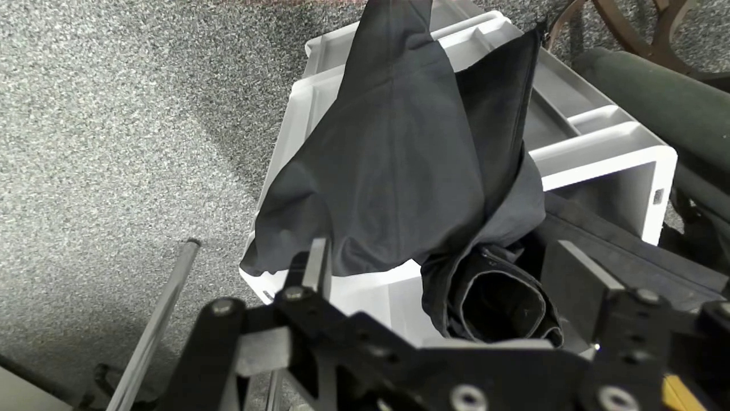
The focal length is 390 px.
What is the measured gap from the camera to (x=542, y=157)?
1.168 ft

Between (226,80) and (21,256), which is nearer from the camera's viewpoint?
(226,80)

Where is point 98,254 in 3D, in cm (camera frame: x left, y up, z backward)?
(93.1, -17.7, -139.7)

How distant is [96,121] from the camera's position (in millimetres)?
1076

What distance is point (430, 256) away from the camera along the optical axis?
1.229 feet

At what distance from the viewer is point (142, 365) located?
1.01 metres

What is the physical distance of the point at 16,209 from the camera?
1.26m

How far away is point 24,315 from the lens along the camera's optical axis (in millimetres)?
1604

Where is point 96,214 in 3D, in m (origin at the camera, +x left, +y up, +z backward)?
(0.864, -0.033, -1.283)

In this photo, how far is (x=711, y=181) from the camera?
478mm

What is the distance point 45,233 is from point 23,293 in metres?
0.40

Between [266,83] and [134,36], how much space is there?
320 millimetres

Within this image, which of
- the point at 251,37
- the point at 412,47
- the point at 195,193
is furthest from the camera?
the point at 195,193

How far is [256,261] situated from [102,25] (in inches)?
34.92

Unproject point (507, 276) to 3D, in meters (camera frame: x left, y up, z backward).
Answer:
(-0.129, -0.063, -0.341)

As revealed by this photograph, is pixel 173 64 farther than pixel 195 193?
No

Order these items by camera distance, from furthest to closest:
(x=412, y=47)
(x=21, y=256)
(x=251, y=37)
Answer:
(x=21, y=256)
(x=251, y=37)
(x=412, y=47)

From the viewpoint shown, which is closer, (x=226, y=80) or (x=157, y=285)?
(x=226, y=80)

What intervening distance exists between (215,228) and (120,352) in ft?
3.17

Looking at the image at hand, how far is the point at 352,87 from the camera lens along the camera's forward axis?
13.21 inches

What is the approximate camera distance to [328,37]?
93.9 cm

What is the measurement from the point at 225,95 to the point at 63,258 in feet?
3.06

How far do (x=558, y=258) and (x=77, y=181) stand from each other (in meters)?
1.41
